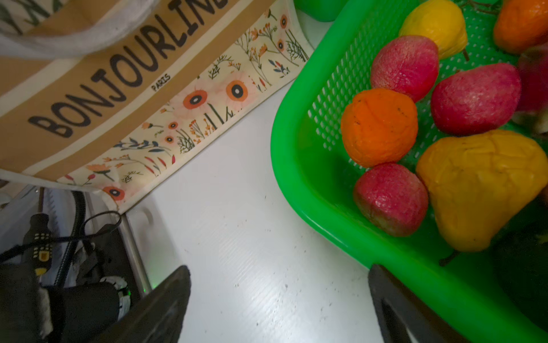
Question: How far from the camera would you say point x=96, y=112 is (inches)?
Answer: Maybe 7.2 inches.

Question: Depth estimate for point x=60, y=81, please. (Unit: inches)
Answer: Looks like 6.1 inches.

Question: Point x=238, y=309 and point x=85, y=34: which of them is farther from the lens?
Answer: Point x=238, y=309 is the more distant one.

Question: is point x=179, y=117 nearer to camera compared to point x=423, y=27
(yes/no)
Answer: No

Question: Let me know the depth of point x=63, y=186. (Unit: inches)
Answer: I'd say 9.1 inches.

Question: Give the 3D distance separating point x=423, y=27 and point x=60, y=81. (Unit: inches)
Answer: Straight line: 12.6 inches.

Question: Find the distance between point x=85, y=34 and point x=179, y=117. (Unit: inches)
Answer: Close to 4.6 inches.

